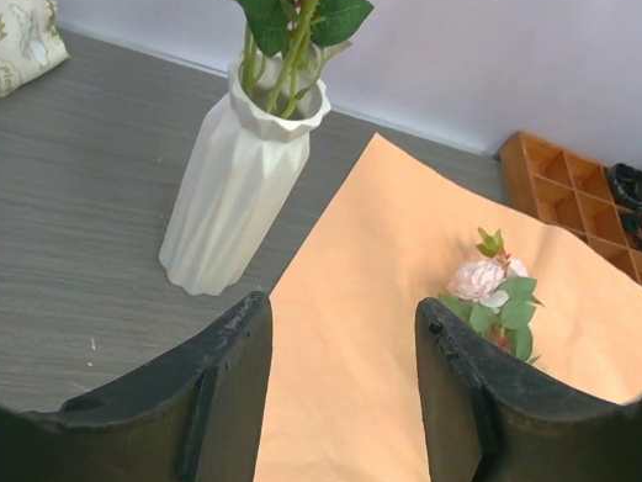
Prompt: How far away from the viewer does the surface at (323, 380) sit?
Response: about 51.7 centimeters

Prompt: I need to know which is nearer the camera, the surface at (417, 53) or the surface at (640, 183).
Response: the surface at (417, 53)

Prompt: What is the range offset of the surface at (622, 367) behind the surface at (226, 349)?
Response: about 57.0 centimeters

Prompt: how far away is the surface at (268, 99) from the camera in this shot
Response: about 33.1 centimeters

Prompt: Compute the depth of the surface at (371, 54) in camera coordinates.
Response: about 69.2 centimeters

Prompt: Q: distance between the surface at (226, 349) and the surface at (323, 380)?
Response: about 43.1 centimeters

